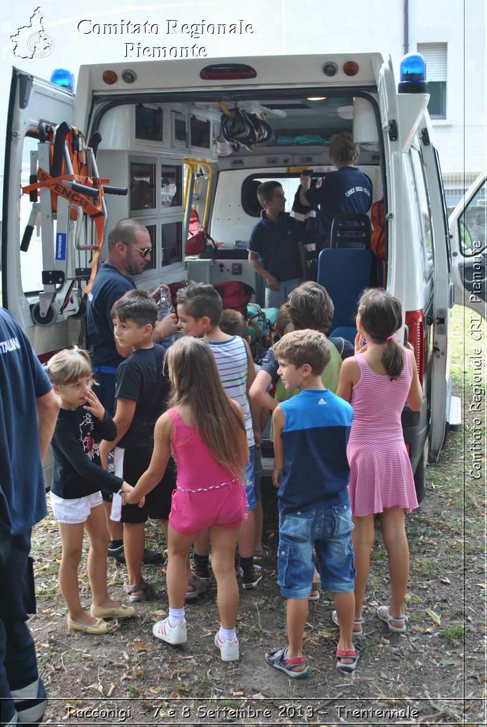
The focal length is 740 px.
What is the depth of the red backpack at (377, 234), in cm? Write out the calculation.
Opposite edges: (381, 199), (382, 260)
Real size ≈ 38.4 cm
Size in pixels = √((382 - 381)² + (260 - 199)²) = 61 px
Depth = focal length × real size / size in pixels = 740 × 38.4 / 61 = 465.8 cm
